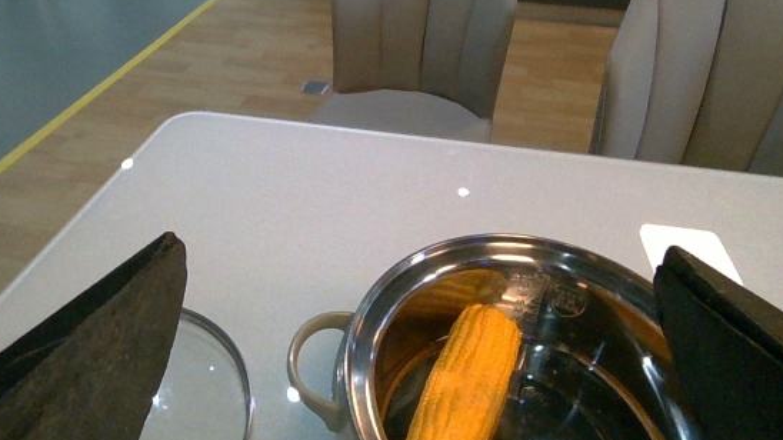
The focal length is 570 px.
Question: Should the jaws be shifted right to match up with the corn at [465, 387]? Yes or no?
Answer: Yes.

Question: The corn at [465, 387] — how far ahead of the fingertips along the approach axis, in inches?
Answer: 6.3

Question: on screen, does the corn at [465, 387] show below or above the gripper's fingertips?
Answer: Below.

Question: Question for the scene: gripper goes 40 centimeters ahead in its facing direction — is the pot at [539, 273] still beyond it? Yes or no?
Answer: No.

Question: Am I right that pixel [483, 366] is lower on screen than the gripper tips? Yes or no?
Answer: Yes.

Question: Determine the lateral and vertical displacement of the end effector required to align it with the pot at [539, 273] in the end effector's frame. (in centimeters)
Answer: right: 11.7 / down: 22.4

